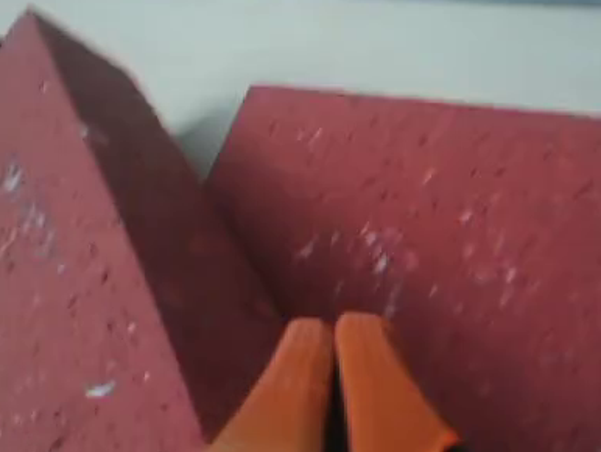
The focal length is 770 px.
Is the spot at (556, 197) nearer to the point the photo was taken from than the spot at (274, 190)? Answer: Yes
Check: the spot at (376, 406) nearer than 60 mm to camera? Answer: No
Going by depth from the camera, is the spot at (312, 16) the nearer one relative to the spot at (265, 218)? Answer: No
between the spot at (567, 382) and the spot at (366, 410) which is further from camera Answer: The spot at (567, 382)
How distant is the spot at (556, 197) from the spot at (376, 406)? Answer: About 131 mm
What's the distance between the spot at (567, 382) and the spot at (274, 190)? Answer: About 104 mm
